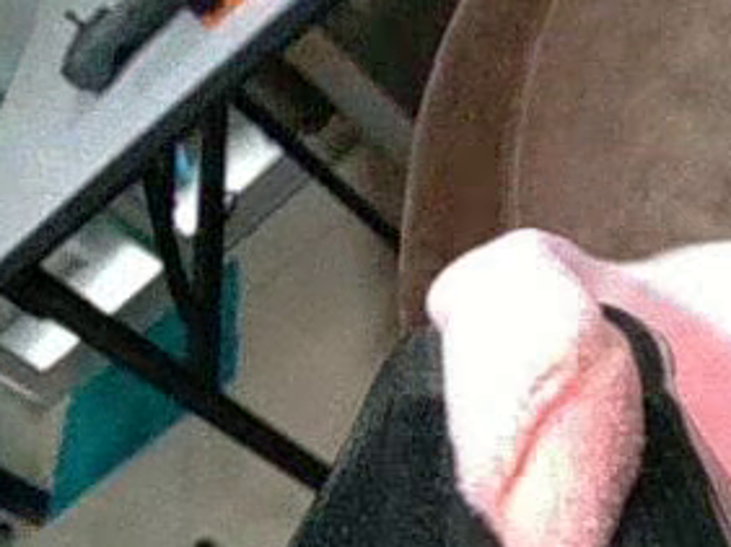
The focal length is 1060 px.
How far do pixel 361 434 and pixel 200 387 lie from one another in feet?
2.962

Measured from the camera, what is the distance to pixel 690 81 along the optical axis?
491mm

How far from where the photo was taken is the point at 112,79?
846 millimetres

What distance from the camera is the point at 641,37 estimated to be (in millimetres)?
495

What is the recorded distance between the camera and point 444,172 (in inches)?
20.52

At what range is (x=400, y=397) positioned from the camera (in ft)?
0.238

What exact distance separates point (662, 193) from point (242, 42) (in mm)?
329

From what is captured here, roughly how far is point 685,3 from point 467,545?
47.8 cm

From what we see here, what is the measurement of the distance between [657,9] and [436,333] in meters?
0.459

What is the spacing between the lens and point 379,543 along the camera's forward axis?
6.4 cm

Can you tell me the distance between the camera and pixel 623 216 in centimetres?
48.0

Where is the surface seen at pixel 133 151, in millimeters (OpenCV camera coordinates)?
(-161, -85, 741)

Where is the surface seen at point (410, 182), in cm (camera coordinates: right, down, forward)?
(2.3, -4.6, 53.6)

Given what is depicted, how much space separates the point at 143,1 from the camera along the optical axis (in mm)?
813

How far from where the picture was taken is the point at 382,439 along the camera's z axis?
0.231ft

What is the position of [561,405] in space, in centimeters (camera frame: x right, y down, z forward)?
(1.2, 0.8, 6.7)
